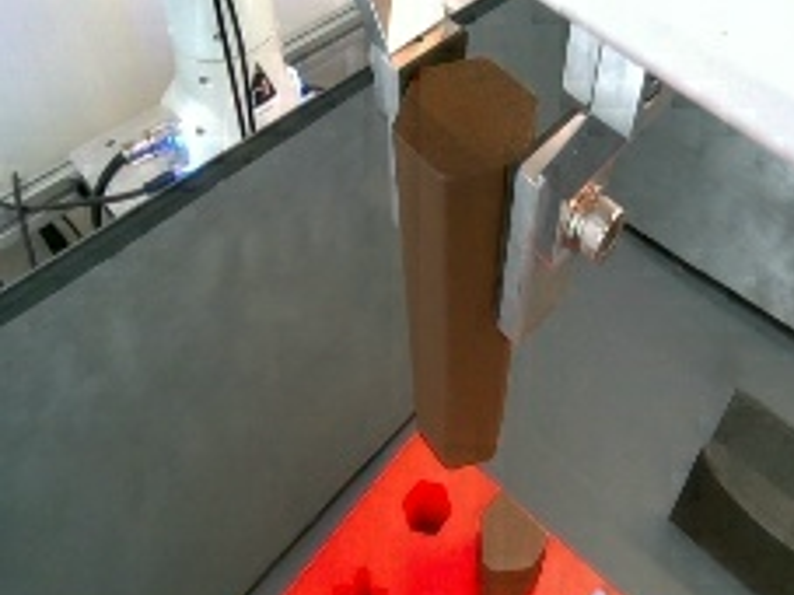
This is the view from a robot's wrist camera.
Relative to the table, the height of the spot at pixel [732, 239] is 0.04 meters.
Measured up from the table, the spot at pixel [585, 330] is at 0.00 meters.
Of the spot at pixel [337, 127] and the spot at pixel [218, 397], the spot at pixel [337, 127] is higher.
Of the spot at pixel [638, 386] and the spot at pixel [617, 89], the spot at pixel [638, 386] is lower.
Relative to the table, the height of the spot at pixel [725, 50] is 0.37 meters.
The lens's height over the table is 0.40 meters.
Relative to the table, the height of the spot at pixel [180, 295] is 0.13 meters.
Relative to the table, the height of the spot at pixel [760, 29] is 0.37 meters.
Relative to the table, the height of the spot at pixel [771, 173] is 0.08 meters.
